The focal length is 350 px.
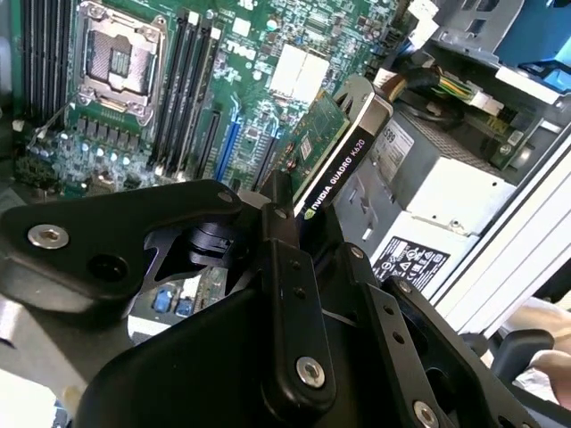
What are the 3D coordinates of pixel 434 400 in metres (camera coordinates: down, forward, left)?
(0.037, 0.069, -0.030)

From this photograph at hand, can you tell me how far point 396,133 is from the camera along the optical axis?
11.45 inches

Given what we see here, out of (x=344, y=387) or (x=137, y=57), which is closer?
(x=344, y=387)

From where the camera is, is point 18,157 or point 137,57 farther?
point 18,157

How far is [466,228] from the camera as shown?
253 millimetres

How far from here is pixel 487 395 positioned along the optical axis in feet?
0.265

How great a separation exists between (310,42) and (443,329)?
0.944 feet

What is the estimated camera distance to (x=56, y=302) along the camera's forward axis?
2.42 inches

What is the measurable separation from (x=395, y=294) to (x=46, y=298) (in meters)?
0.094

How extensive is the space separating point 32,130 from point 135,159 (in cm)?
10.1

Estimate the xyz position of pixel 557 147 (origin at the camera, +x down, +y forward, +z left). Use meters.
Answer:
(-0.043, 0.226, -0.176)

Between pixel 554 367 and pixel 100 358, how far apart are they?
819 millimetres

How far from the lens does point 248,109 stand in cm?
34.7

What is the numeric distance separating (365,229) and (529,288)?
1.257ft

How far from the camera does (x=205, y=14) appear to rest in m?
0.301

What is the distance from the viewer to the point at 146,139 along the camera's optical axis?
14.22 inches

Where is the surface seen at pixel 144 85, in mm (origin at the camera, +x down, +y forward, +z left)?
(-121, 331, 133)

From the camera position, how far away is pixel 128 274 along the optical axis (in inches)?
2.67

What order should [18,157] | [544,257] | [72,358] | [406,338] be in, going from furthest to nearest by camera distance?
1. [544,257]
2. [18,157]
3. [406,338]
4. [72,358]

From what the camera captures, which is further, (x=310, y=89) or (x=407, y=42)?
(x=310, y=89)

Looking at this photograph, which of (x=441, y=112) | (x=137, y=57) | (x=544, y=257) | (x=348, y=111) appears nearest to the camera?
(x=348, y=111)

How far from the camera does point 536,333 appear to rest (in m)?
0.664
